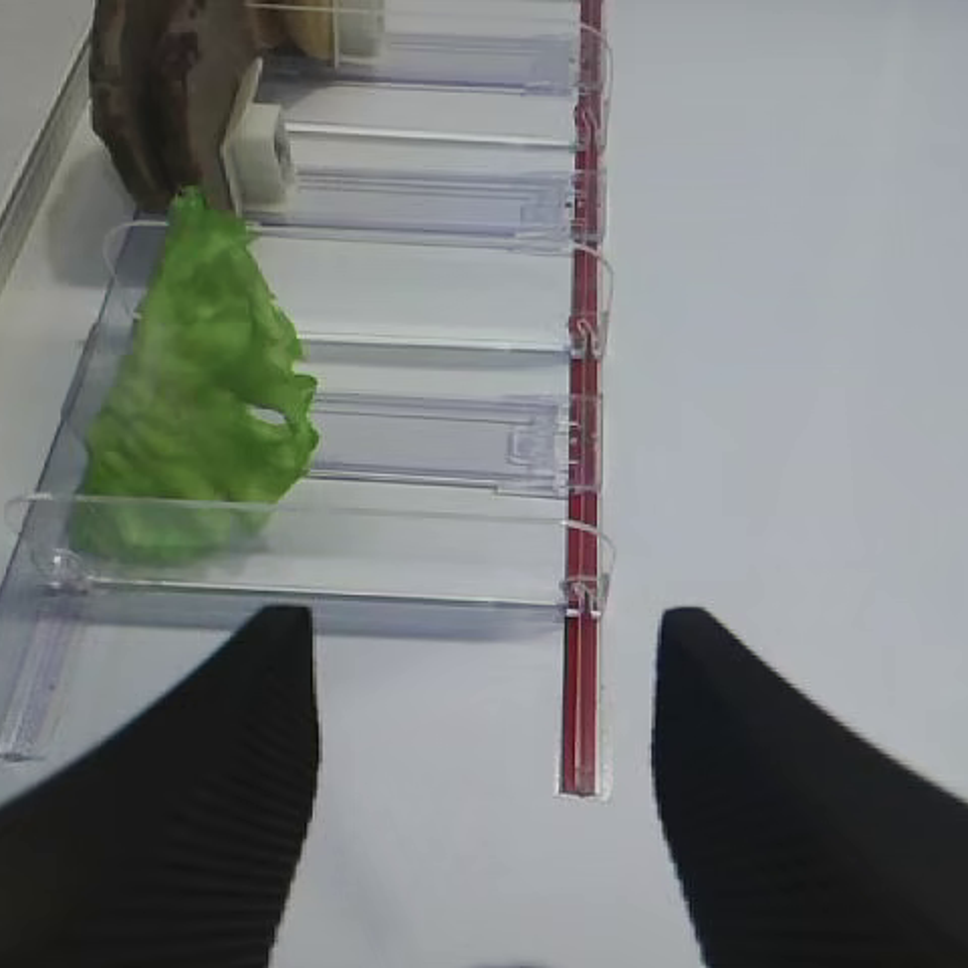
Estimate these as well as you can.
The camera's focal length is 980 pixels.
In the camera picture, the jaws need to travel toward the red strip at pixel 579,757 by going down.
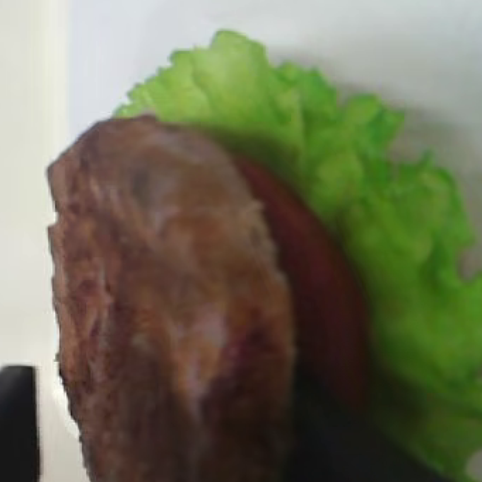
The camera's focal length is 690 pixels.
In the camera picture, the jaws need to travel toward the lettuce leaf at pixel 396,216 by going up.
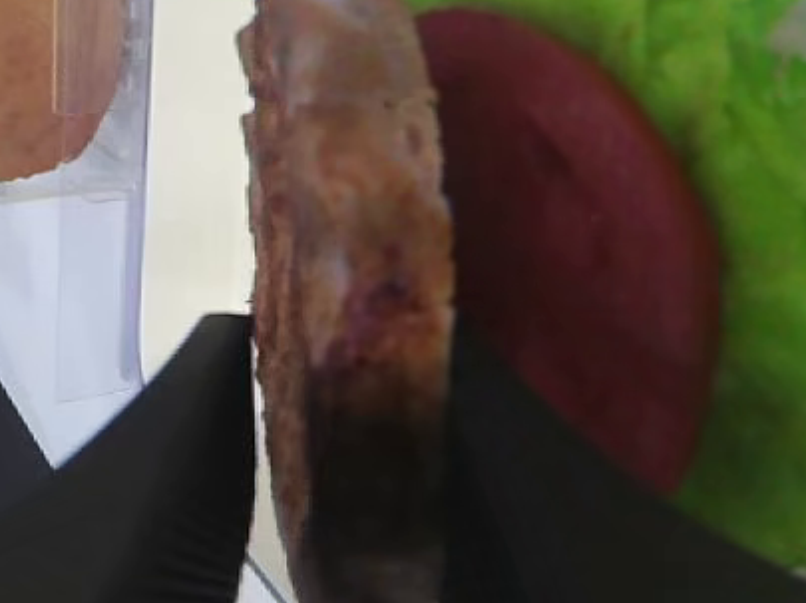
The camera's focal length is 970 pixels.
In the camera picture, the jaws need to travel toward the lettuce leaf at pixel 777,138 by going up.
